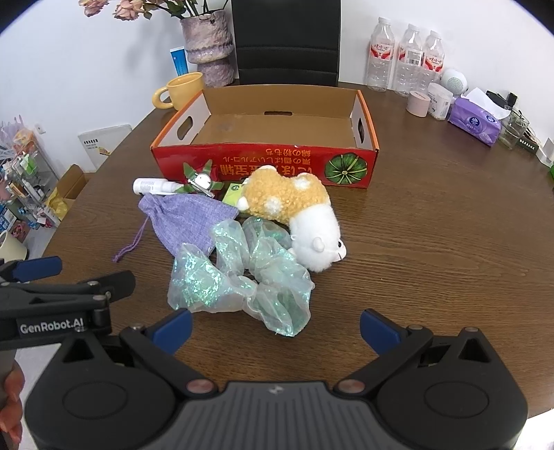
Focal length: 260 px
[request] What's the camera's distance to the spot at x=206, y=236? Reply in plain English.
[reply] Along the camera's viewing axis, the spot at x=206, y=236 is 0.305 m out.
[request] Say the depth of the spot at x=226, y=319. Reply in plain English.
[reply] The z-distance from the camera to the spot at x=226, y=319 is 0.269 m.
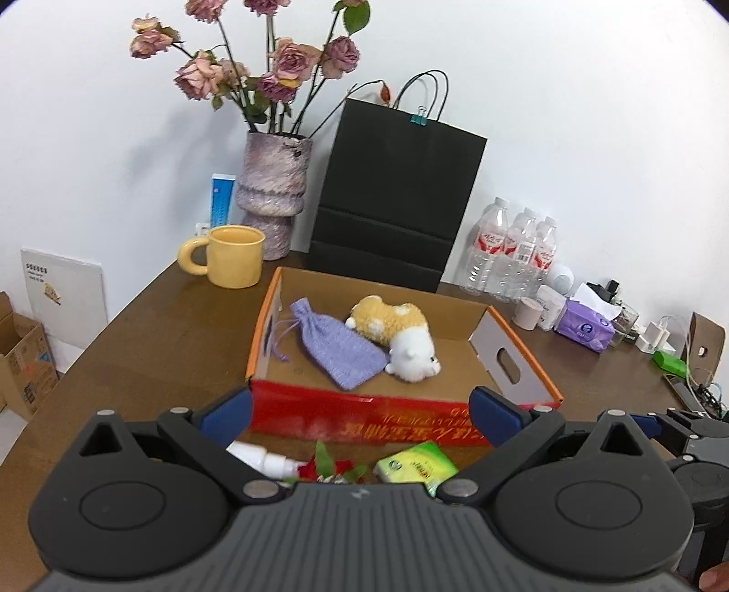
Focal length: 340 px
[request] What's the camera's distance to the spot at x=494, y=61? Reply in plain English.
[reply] Along the camera's viewing axis, the spot at x=494, y=61 is 0.540 m out.
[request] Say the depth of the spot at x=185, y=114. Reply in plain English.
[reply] The z-distance from the camera to the spot at x=185, y=114 is 0.583 m.
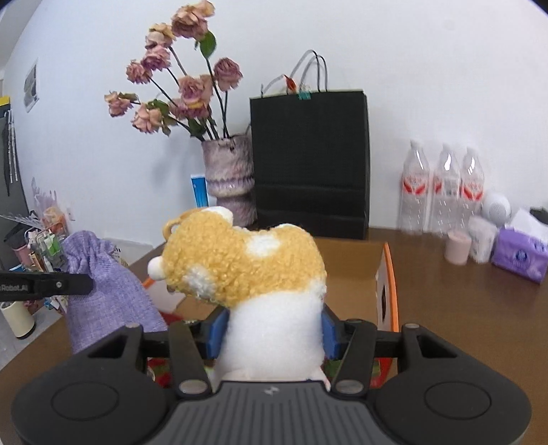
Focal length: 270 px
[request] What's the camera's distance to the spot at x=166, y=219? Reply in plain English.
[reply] Along the camera's viewing axis, the spot at x=166, y=219 is 0.958 m out.
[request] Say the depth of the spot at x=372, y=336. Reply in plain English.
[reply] The z-distance from the camera to the spot at x=372, y=336 is 0.080 m.
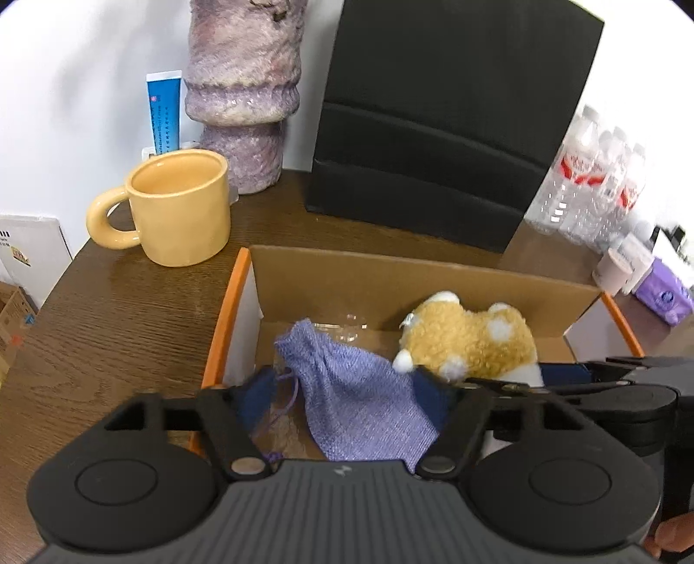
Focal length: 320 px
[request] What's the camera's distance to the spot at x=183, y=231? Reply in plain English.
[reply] Along the camera's viewing axis, the spot at x=183, y=231 is 0.245 m out.
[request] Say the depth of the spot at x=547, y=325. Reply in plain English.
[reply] The z-distance from the camera to the spot at x=547, y=325 is 0.275 m.
